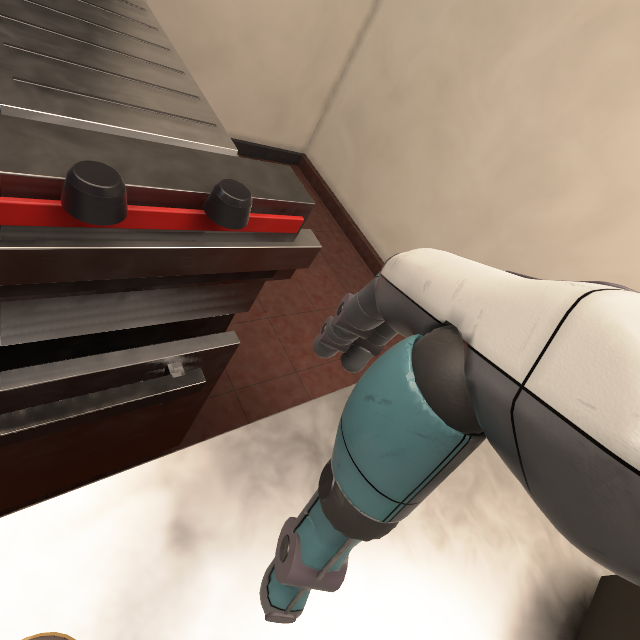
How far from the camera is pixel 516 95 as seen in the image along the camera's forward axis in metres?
1.64

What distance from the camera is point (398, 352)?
10.2 centimetres

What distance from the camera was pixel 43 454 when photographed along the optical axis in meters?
0.65

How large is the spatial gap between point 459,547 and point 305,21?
253.1 centimetres

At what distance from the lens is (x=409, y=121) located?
2058 millimetres

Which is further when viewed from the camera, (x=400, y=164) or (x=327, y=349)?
(x=400, y=164)

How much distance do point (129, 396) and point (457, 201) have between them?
6.159 ft

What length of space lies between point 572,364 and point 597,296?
0.052 ft

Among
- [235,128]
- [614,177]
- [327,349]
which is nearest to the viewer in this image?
[327,349]

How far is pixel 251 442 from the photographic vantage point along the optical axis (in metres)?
0.38

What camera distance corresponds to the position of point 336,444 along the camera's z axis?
0.385 feet

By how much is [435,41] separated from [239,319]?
1791 mm

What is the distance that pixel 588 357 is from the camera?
0.07 metres

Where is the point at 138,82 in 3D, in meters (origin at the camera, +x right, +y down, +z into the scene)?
(-0.318, -0.415, 0.621)

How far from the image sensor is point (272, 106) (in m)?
2.33

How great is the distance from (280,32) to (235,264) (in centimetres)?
215.8

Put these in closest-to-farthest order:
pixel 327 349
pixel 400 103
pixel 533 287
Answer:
pixel 533 287 < pixel 327 349 < pixel 400 103

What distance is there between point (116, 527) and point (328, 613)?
202 mm

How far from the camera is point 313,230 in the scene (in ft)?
7.62

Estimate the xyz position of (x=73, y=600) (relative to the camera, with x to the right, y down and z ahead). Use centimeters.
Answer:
(-17.5, 19.9, 25.2)

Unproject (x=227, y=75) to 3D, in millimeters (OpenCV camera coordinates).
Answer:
(-532, -1406, 2042)

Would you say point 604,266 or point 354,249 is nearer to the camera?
point 604,266

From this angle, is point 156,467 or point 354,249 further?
point 354,249
